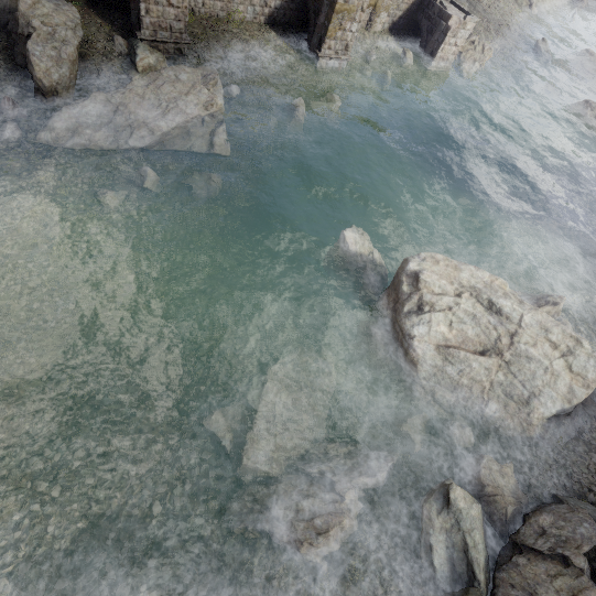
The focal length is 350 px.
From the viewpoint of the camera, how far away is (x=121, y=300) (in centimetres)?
1138

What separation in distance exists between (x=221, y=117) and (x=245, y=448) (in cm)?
1408

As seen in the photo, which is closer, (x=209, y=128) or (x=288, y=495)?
(x=288, y=495)

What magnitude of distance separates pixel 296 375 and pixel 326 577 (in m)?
5.06

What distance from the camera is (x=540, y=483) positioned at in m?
10.4

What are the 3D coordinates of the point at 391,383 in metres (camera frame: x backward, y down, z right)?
(-12.28, 2.90, 3.16)

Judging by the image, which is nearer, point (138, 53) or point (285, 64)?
point (138, 53)

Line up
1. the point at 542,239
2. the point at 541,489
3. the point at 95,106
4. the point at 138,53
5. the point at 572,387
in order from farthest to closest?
the point at 542,239 > the point at 138,53 > the point at 95,106 > the point at 572,387 > the point at 541,489

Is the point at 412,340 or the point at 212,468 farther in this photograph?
the point at 412,340

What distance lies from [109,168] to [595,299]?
69.3ft

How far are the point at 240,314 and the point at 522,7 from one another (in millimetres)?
45358

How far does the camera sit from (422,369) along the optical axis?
36.3 feet

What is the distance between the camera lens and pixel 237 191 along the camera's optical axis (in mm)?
14993

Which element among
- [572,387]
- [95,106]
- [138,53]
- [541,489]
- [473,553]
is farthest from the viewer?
[138,53]

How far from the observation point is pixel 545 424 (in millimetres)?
11289

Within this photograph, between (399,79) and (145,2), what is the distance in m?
15.9

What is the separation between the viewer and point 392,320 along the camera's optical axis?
38.4 ft

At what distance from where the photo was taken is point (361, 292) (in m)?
13.3

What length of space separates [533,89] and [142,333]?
110 ft

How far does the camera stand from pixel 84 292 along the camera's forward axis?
437 inches

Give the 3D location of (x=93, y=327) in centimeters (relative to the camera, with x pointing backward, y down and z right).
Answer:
(-1069, 90, -634)

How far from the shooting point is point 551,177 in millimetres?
22320

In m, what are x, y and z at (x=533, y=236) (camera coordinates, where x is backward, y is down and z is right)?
(-18.87, -3.28, 12.34)
